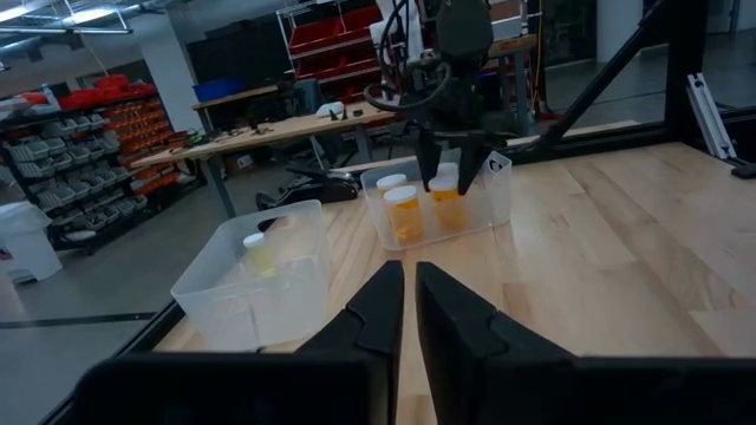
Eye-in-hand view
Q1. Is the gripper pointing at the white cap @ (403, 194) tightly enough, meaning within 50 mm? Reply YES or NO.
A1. NO

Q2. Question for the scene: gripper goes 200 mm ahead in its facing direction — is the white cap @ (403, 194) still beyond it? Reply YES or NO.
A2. YES

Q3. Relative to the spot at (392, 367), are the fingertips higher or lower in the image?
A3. higher

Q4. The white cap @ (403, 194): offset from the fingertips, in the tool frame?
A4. 18 mm to the right, 92 mm down, 392 mm forward

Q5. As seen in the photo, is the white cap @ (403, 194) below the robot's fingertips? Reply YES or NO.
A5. NO

